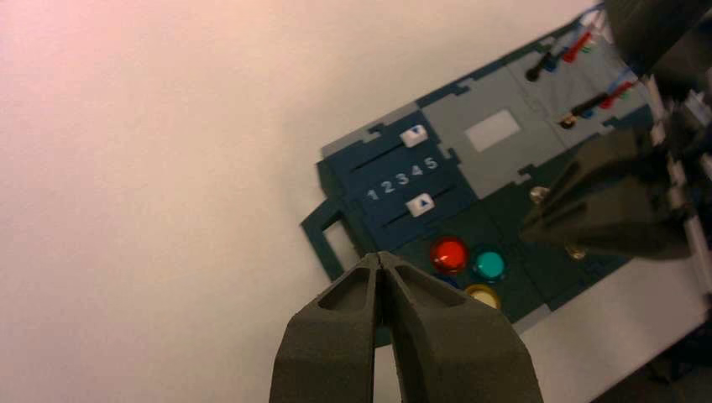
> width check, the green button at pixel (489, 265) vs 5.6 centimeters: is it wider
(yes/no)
no
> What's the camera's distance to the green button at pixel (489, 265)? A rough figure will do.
Its depth is about 12 inches.
